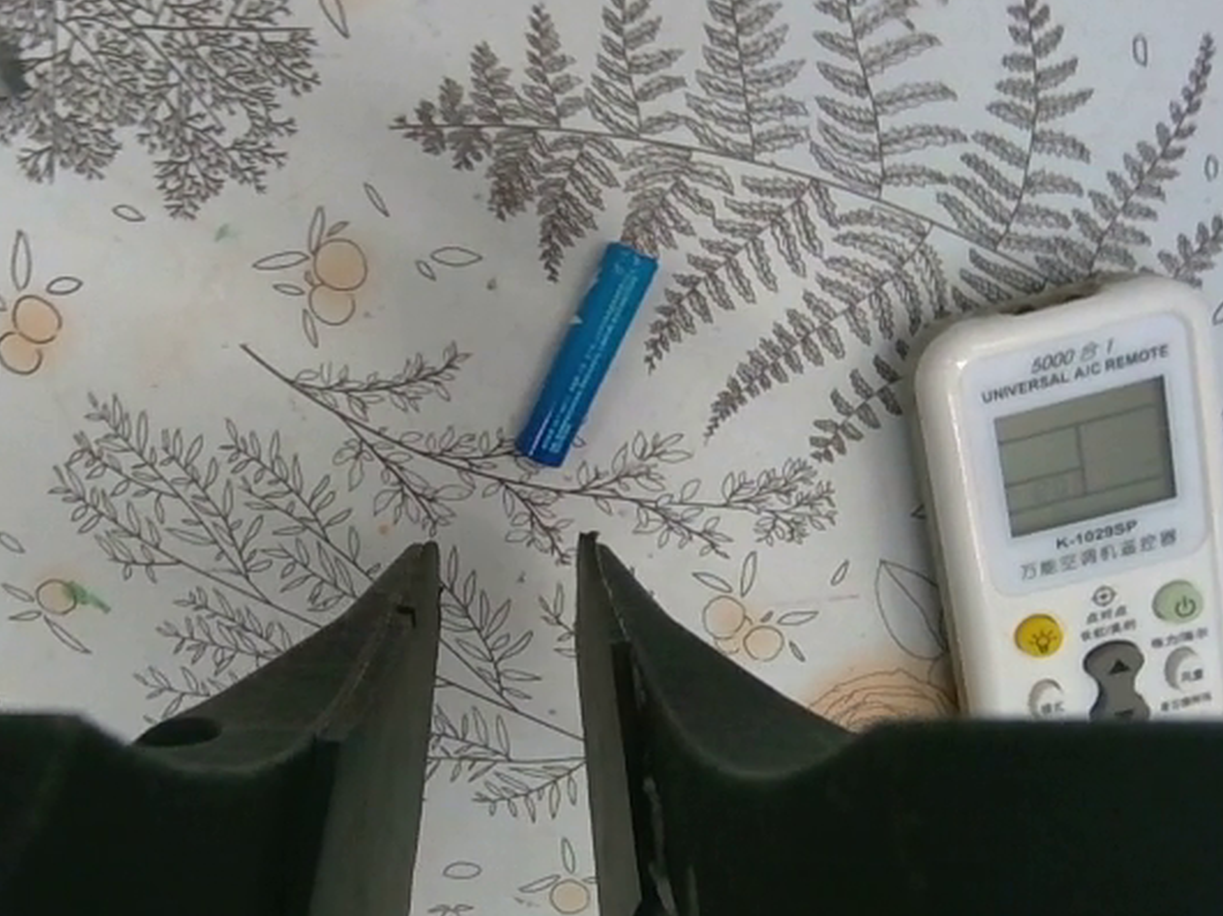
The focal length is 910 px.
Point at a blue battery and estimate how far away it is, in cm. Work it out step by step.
Pixel: (614, 298)
Endpoints: (537, 459), (636, 251)
Span in pixels = √((636 - 537)² + (459 - 251)²) = 230 px
Real span ≈ 4.3 cm
Distance = focal length · real span / span in pixels = 910 · 4.3 / 230 = 17.0 cm
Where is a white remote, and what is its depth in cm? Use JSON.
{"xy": [1064, 409], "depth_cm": 15.4}
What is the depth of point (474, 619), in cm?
19.0
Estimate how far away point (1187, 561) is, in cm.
16.0
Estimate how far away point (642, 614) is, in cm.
10.9
